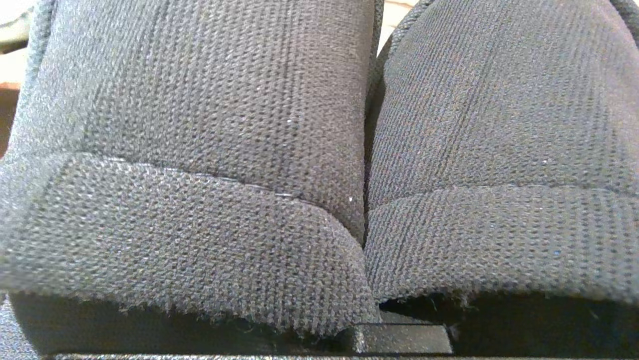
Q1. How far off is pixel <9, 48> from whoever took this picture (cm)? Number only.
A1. 67.5

